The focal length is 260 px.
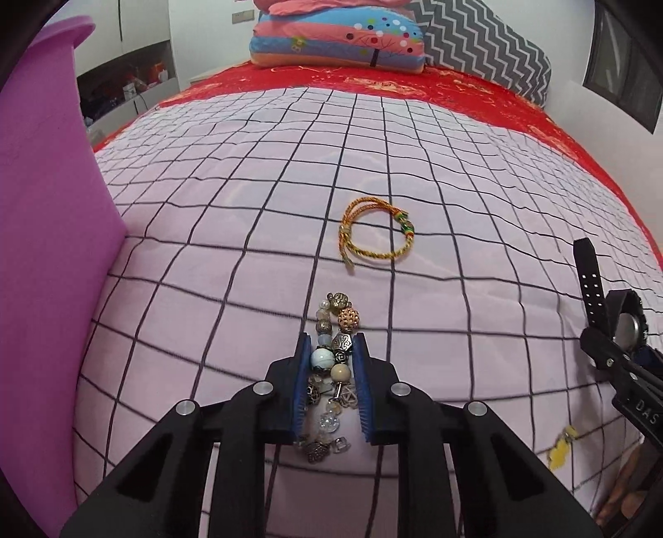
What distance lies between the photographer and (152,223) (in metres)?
0.167

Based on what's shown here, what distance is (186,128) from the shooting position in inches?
11.76

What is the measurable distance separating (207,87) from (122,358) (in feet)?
2.590

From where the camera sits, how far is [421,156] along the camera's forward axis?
0.818ft

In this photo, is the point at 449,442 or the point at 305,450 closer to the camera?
the point at 449,442

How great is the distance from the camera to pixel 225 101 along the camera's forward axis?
15.14 inches

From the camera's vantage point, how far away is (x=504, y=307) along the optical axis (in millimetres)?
138

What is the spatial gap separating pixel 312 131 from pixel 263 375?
0.887 ft

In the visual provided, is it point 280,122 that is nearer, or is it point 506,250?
point 506,250

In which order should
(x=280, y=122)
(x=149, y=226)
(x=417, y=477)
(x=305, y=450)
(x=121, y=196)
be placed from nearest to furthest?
(x=417, y=477), (x=305, y=450), (x=149, y=226), (x=121, y=196), (x=280, y=122)

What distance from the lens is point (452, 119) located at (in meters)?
0.355

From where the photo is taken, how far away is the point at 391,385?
0.081m

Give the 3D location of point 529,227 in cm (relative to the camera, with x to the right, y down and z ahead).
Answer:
(19.6, -4.9, 19.3)

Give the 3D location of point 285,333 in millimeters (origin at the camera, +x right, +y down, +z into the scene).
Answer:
(-24, 29, 128)

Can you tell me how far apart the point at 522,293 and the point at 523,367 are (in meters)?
0.055

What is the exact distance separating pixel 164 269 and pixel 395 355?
0.497 ft

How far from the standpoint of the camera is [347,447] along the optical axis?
0.097m
